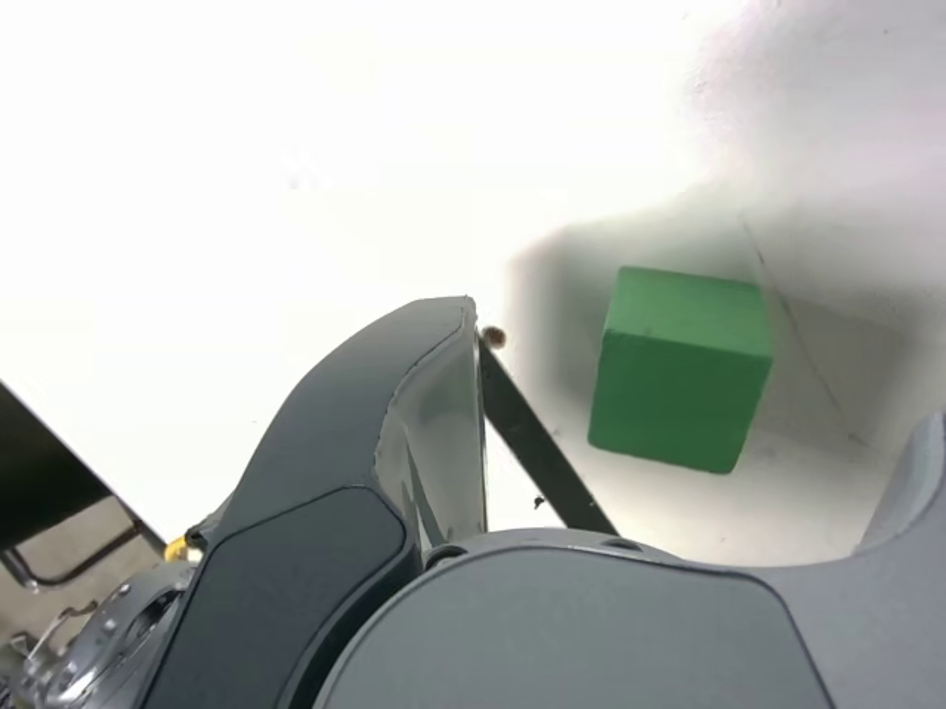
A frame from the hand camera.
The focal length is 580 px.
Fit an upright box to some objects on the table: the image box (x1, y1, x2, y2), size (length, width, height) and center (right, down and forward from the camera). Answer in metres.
green cube: [588, 267, 772, 473], [0.039, 0.039, 0.041], [0.058, 0.002, 0.164] m

